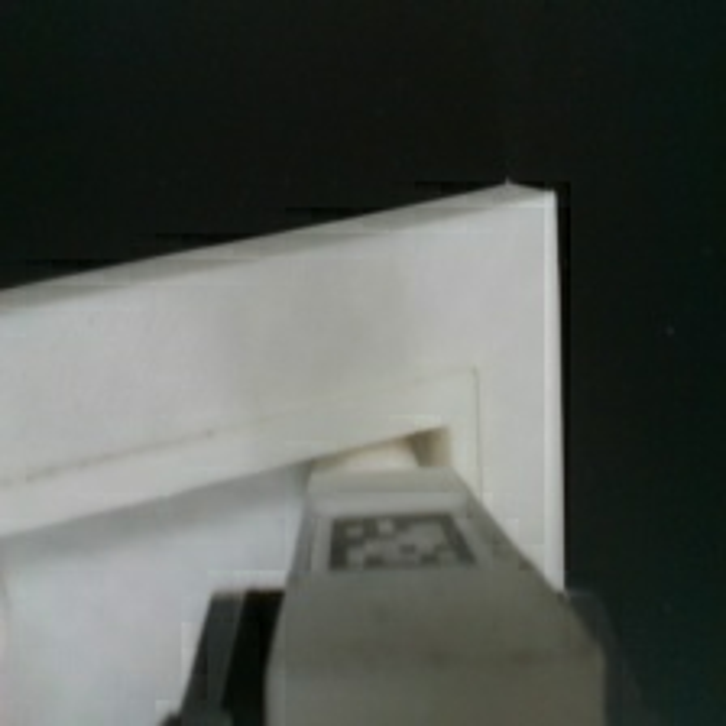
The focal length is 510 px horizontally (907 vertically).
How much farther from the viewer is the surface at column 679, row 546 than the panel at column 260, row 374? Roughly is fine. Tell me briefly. The surface at column 679, row 546 is 5 cm farther back.
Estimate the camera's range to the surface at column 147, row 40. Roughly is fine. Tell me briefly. I'd say 13 cm.
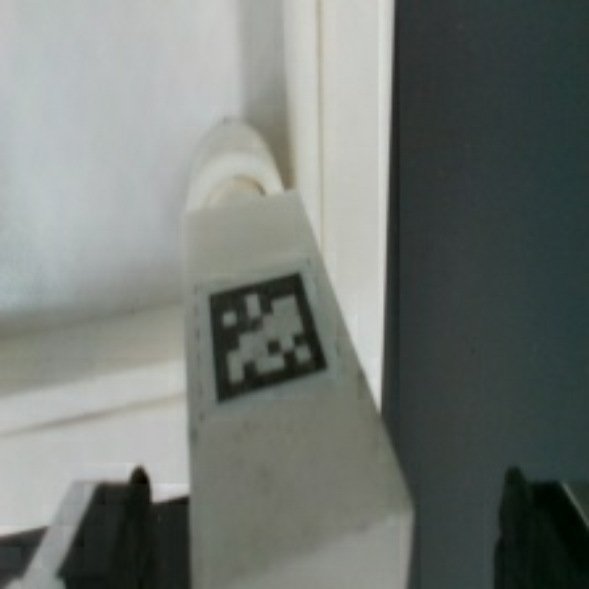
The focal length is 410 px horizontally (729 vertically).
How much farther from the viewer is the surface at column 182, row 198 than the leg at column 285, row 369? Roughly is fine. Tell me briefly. The surface at column 182, row 198 is 7 cm farther back.
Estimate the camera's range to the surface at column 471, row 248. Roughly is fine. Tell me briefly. I'd say 17 cm.
